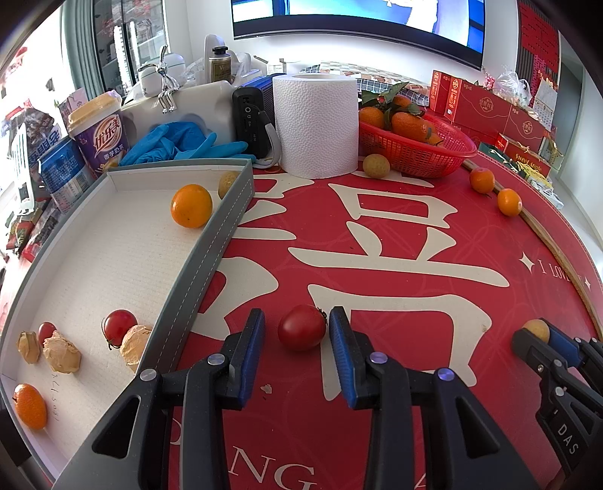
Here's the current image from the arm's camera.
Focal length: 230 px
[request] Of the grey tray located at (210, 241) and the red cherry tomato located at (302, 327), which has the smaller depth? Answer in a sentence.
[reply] The nearer to the camera, of the grey tray located at (210, 241) and the red cherry tomato located at (302, 327), is the red cherry tomato.
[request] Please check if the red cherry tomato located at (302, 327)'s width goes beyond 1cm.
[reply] Yes.
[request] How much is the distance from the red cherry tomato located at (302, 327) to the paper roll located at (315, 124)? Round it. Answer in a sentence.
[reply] Going straight from the red cherry tomato located at (302, 327) to the paper roll located at (315, 124) covers 16cm.
